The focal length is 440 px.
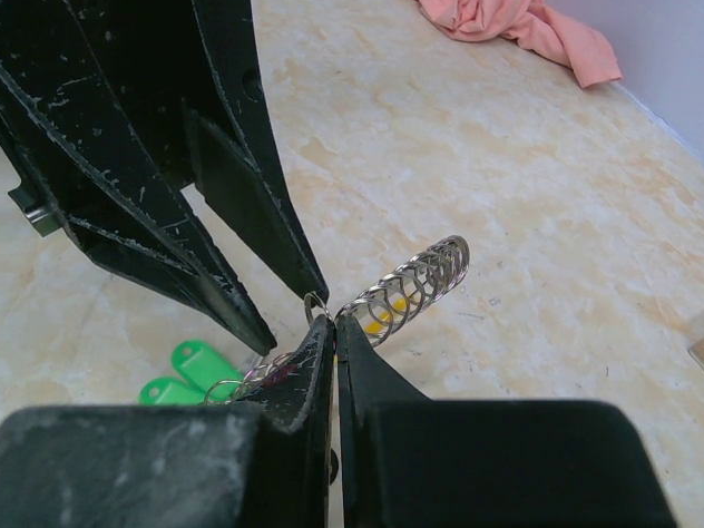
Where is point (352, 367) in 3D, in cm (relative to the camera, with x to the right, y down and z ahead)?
(0.0, 2.3, 9.7)

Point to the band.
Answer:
(399, 287)

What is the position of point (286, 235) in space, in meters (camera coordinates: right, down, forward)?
(-0.023, -0.010, 0.151)

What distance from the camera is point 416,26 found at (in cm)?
56.3

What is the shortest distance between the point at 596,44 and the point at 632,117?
0.354ft

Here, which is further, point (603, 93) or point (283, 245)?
point (603, 93)

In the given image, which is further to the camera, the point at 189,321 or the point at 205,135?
the point at 189,321

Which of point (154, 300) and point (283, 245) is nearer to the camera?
point (283, 245)

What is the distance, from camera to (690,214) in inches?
17.61

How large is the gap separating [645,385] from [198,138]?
0.331 meters

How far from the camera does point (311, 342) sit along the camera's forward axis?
0.116 metres

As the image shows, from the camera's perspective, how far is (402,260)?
1.062ft

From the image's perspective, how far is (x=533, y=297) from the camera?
1.087ft

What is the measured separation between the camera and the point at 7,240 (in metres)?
0.263

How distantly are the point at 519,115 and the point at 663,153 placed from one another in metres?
0.185

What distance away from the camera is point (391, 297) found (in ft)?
0.545

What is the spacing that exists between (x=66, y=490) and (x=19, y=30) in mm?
101

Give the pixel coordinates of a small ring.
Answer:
(313, 302)

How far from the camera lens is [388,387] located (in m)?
0.086
